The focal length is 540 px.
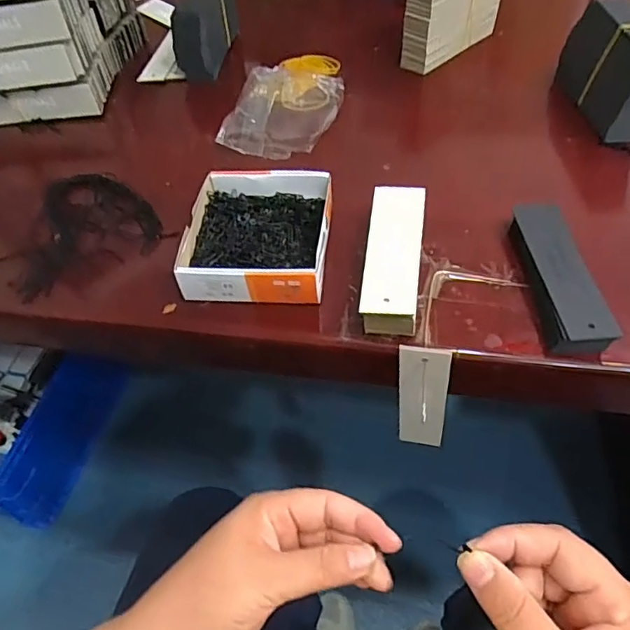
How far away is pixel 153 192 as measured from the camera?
0.591 meters

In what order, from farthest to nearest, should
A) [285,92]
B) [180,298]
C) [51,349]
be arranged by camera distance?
1. [51,349]
2. [285,92]
3. [180,298]

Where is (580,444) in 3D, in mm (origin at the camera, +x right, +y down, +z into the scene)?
(500, 243, 1016)

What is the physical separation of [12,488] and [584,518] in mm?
1022

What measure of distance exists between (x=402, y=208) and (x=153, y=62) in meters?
0.393

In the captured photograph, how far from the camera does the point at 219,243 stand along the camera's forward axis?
40.0cm

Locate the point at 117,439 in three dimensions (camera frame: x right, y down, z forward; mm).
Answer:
(-400, 254, 1095)

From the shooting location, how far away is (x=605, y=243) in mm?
526

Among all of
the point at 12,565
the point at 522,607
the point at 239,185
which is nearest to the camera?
the point at 522,607

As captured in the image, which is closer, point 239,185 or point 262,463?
point 239,185

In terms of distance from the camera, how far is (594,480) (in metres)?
1.003

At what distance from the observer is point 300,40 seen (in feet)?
2.254

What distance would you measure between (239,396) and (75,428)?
0.323 m

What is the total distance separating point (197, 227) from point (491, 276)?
21.7cm

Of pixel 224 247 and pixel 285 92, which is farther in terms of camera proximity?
pixel 285 92

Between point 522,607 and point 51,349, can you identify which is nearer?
point 522,607

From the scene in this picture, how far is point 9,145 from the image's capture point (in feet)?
1.796

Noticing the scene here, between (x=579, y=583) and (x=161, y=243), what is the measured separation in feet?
1.149

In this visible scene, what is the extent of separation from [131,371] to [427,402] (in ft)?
2.798

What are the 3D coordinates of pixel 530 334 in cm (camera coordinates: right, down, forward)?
(13.8, 1.3, 34.6)

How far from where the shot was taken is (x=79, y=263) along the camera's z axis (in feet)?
1.375

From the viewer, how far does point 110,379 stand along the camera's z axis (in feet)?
3.540

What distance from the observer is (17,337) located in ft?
3.597
